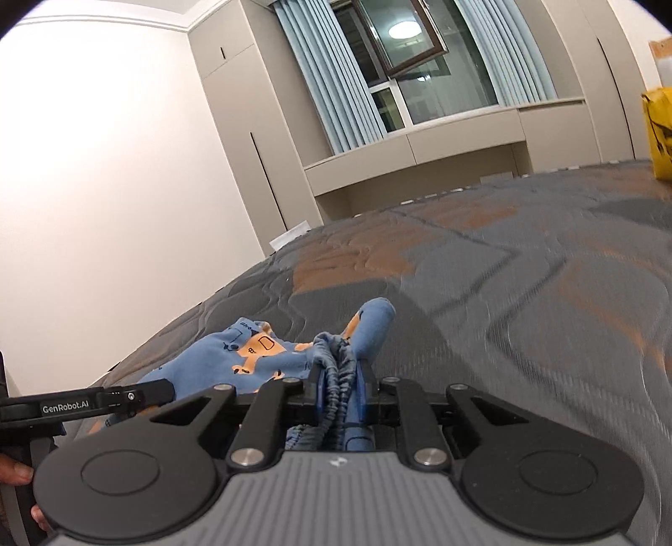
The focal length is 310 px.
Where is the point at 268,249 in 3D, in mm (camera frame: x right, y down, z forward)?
(-515, -295, 2206)

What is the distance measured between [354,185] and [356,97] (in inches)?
26.65

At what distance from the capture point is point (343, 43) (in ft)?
5.810

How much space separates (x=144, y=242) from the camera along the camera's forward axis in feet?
4.733

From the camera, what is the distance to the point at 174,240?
1.615 m

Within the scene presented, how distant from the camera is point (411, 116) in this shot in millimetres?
2125

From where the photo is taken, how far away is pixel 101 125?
1166mm

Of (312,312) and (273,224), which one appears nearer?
(312,312)

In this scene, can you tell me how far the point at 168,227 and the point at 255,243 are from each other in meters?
0.715

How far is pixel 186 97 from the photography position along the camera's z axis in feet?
5.527

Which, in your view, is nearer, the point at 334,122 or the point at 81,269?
the point at 81,269

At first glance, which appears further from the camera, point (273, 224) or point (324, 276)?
point (273, 224)

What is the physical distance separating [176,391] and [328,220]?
6.364 feet

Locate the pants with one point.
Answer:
(252, 357)

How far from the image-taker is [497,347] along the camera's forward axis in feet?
0.832

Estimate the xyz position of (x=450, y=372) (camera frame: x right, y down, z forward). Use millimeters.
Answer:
(95, 71, 249)

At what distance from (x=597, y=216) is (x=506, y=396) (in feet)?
1.642

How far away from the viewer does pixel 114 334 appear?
48.94 inches
